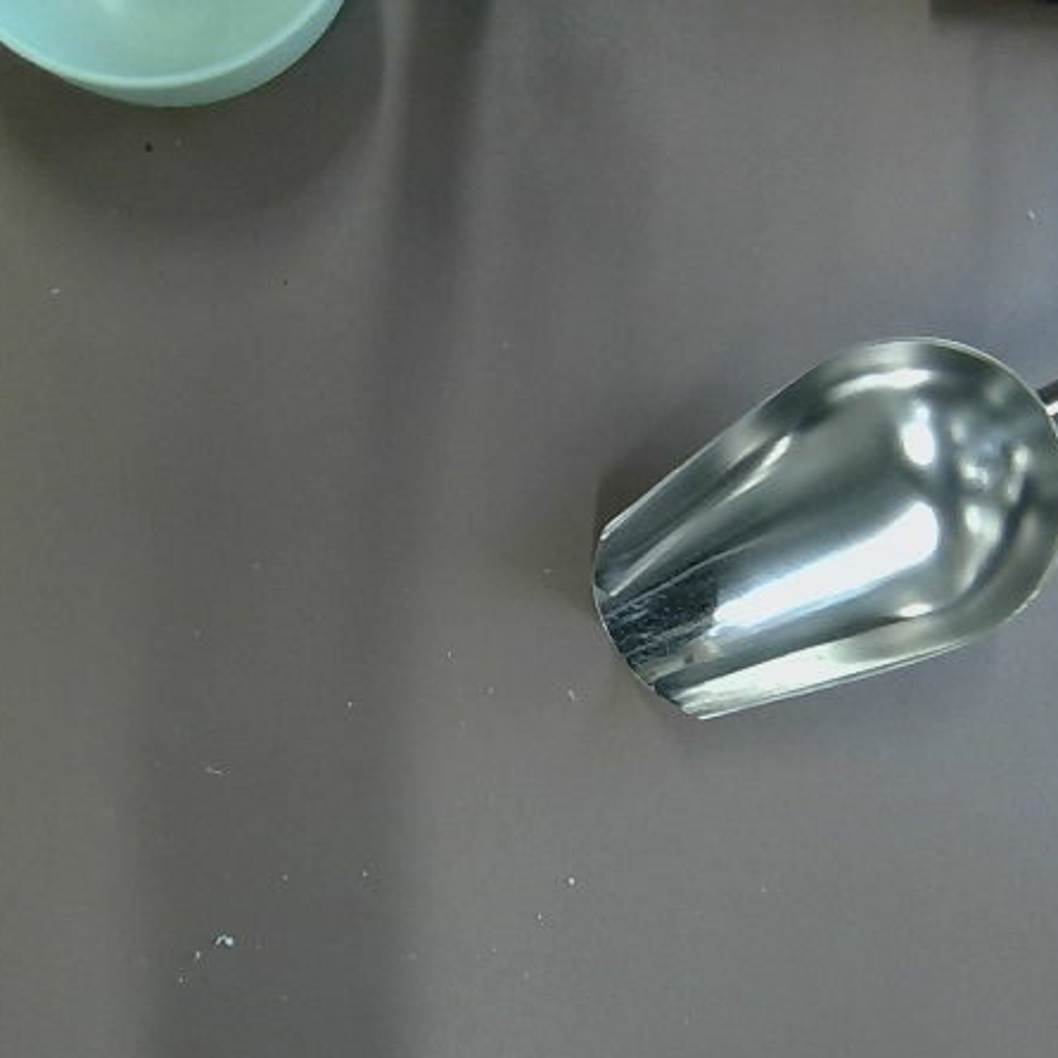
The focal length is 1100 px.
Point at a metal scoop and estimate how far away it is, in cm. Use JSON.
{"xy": [876, 515], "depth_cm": 34.7}
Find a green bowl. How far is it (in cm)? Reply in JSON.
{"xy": [160, 53], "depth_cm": 36.1}
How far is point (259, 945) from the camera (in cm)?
37.0
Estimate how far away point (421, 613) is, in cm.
37.1
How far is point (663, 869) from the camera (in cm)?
37.0
